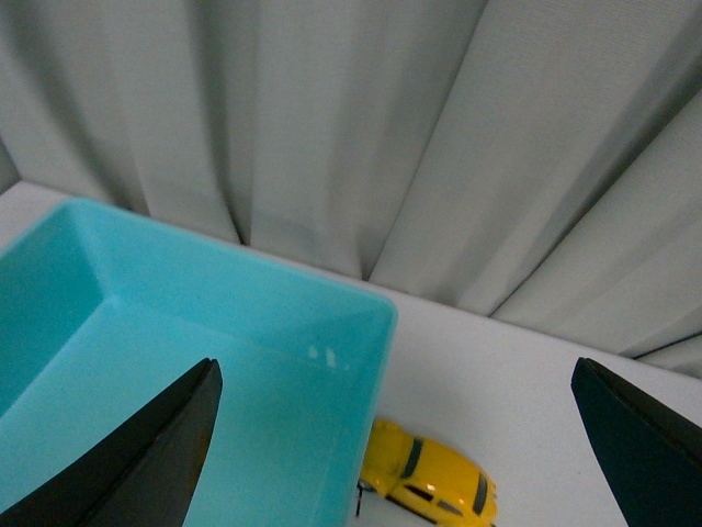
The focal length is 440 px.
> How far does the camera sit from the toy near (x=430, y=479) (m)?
0.287 meters, roughly.
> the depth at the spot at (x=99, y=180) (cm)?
The spot at (x=99, y=180) sits about 41.4 centimeters away.
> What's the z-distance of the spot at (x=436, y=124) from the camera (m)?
0.300 meters, roughly.
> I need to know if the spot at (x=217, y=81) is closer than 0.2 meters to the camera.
no
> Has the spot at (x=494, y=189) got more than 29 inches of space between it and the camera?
no
